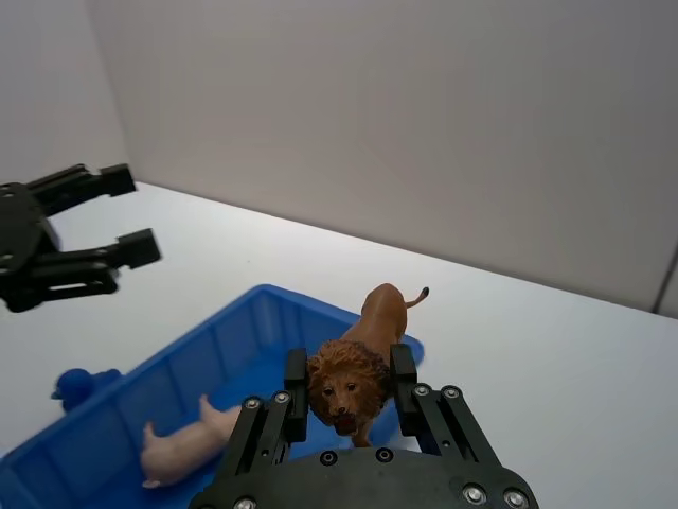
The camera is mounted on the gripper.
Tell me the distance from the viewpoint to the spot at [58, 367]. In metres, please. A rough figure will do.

The depth is 0.42 metres.

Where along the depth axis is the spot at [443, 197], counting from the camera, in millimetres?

538 millimetres or so.

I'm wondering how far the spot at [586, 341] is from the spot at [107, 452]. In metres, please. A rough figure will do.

Somewhere around 0.44 metres.

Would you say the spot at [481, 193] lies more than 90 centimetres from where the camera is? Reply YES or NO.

NO

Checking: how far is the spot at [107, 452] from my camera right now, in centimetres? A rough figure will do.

It's 30 centimetres away.

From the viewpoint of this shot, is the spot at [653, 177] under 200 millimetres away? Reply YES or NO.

NO

